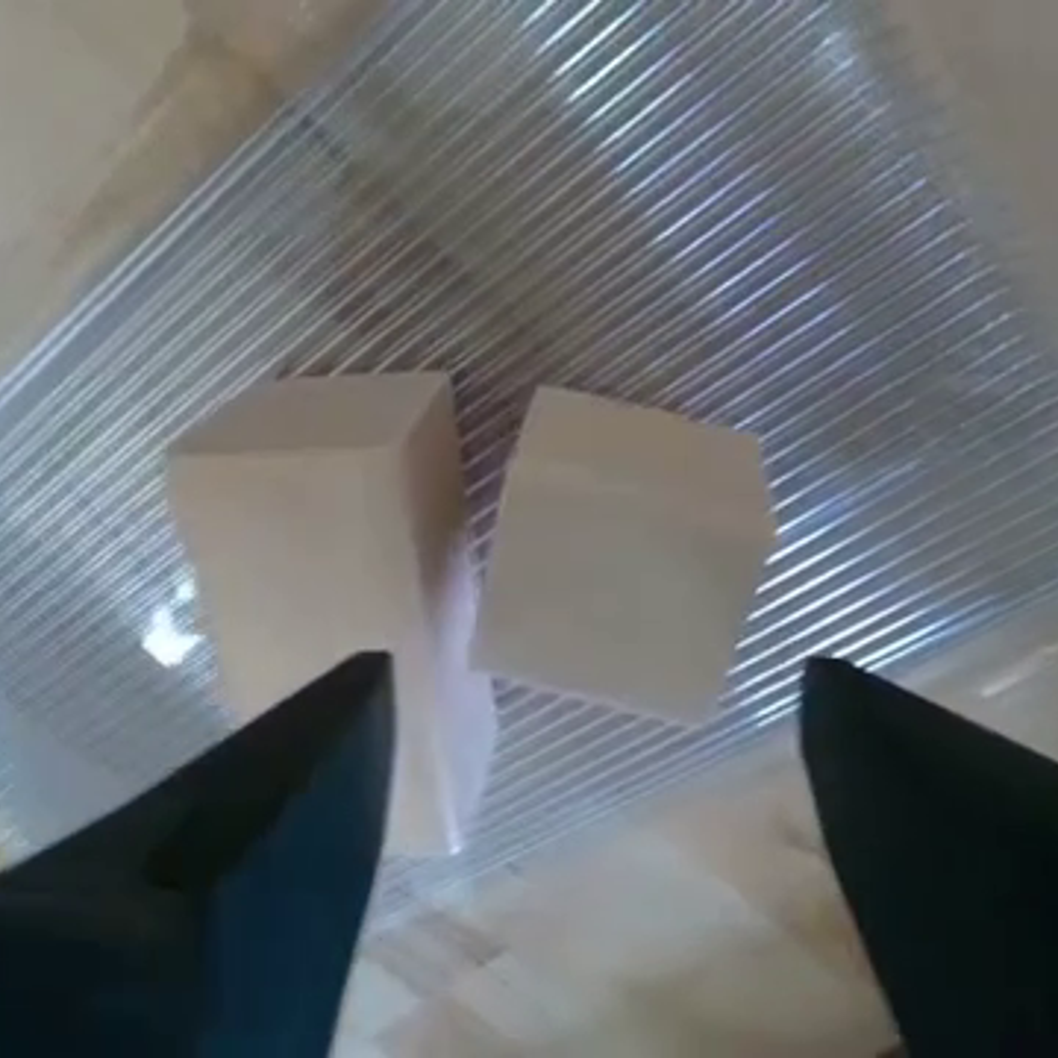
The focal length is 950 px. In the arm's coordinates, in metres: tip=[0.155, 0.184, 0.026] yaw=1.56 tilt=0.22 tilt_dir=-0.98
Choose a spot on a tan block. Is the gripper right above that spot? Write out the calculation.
Tan block: pixel (636, 530)
Where the gripper would land: (610, 681)
Gap right in the picture ≈ 0.002 m
Gap up in the picture ≈ 0.020 m
Picture right, in the arm's axes = (cos(yaw), sin(yaw)) = (cos(1.56), sin(1.56)) = (0.011, 1.000)
Picture up, in the arm's axes = (-sin(yaw), cos(yaw)) = (-1.000, 0.011)
Move = gap right × picture right + gap up × picture up = 0.002 × (0.011, 1.000) + 0.020 × (-1.000, 0.011) = (-0.020, 0.002) m
Goal = tip + move = (0.155, 0.184) + (-0.020, 0.002) = (0.135, 0.186) m
Length of the move = √((-0.020)² + 0.002²) = 0.02010 m
Lined up (within 0.02 m)? 0.02010 ≥ 0.02, so no
